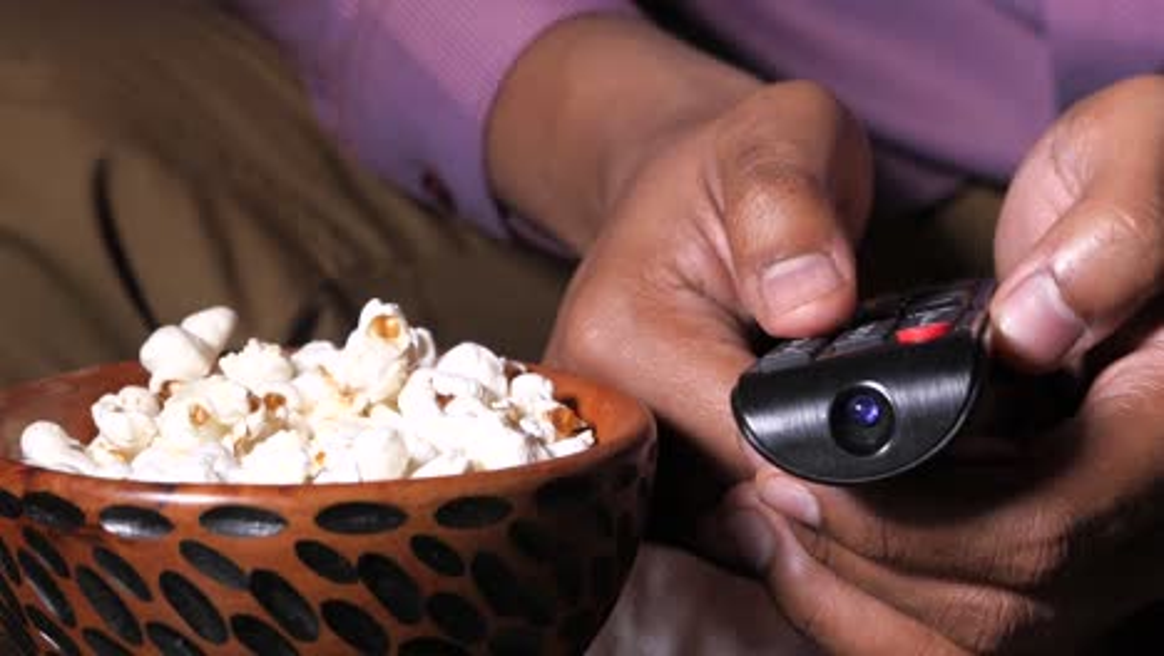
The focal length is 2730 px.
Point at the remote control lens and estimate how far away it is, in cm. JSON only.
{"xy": [861, 421], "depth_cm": 50.7}
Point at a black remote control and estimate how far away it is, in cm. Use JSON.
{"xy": [871, 386], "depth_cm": 50.6}
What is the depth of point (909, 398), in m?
0.503
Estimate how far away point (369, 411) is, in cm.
55.3
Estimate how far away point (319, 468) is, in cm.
51.8
